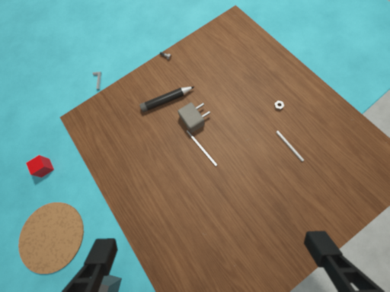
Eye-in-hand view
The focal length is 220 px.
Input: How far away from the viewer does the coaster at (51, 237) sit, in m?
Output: About 0.341 m
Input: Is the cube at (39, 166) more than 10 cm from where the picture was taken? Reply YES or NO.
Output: YES
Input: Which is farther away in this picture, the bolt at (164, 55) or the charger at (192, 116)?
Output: The bolt
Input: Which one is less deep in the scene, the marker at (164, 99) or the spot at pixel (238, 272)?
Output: The spot at pixel (238, 272)
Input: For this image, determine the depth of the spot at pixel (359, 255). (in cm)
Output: About 82.8 cm
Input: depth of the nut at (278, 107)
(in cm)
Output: About 37.0 cm
